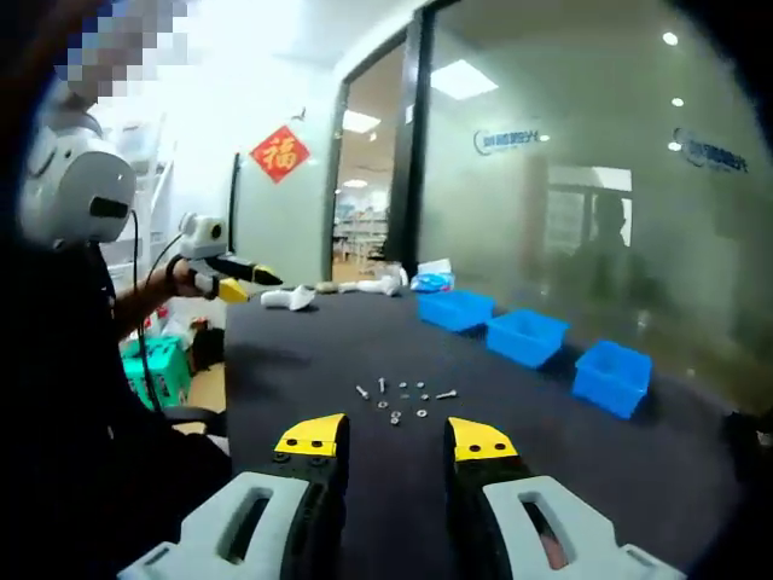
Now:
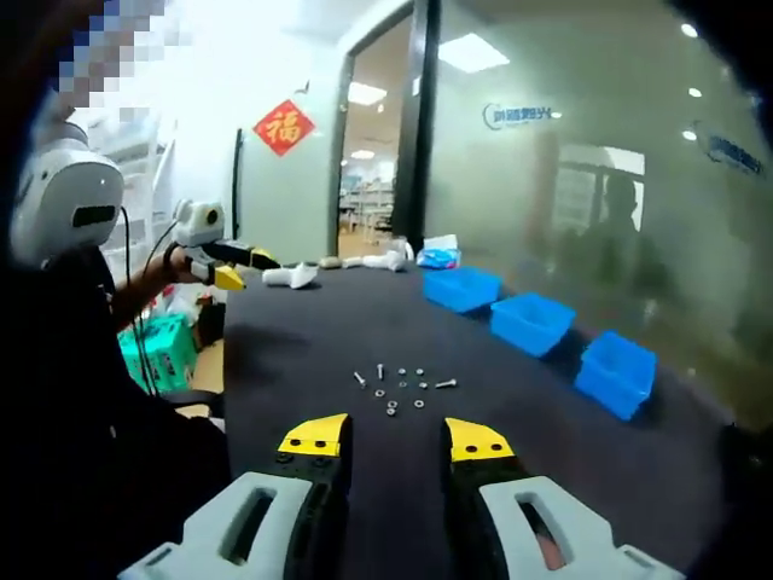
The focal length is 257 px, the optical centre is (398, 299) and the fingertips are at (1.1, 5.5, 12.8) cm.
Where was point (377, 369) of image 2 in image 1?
[378, 383]
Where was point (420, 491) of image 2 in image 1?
[423, 494]
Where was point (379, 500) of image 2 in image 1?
[386, 505]
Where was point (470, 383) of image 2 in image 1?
[470, 394]
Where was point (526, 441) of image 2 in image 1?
[526, 445]
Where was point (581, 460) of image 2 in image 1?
[583, 459]
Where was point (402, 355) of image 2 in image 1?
[402, 370]
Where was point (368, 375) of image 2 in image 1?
[370, 388]
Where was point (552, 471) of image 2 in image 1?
[554, 472]
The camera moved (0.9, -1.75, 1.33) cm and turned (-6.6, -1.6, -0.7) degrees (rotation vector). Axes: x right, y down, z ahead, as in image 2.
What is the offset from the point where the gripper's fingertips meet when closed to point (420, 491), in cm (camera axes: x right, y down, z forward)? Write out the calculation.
In image 1: (423, 494)
Lens distortion: large, but it mostly cancels out here
Without the rotation = (423, 494) rotated by (6.6, 1.6, 0.7) degrees = (426, 452)
Shift in y = 452 - 491 = -39 px
Pixels from centre = 452 - 299 = 153 px
Depth = (focal length * move down - pixels from centre * move ahead) / shift = (257 * (-1.75) - 153 * 1.33) / (-39) = (-449.75 - 203.49) / (-39) = -653.24 / (-39) = 16.7 cm
Right of the camera: about 1.8 cm
Down from the camera: about 15.8 cm
Offset = (right, down, depth) - fingertips = (1.8, 15.8, 16.7) - (1.1, 5.5, 12.8) = (0.7, 10.3, 3.9) cm
Between the fingers? no
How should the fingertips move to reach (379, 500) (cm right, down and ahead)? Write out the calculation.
In image 1: (386, 505)
Lens distortion: too large to triangulate
Estimated depth: about 15.4 cm
Right of the camera: about -1.5 cm
Down from the camera: about 15.7 cm
Offset = (right, down, depth) - fingertips = (-1.5, 15.7, 15.4) - (1.1, 5.5, 12.8) = (-2.6, 10.2, 2.6) cm
Between the fingers? no
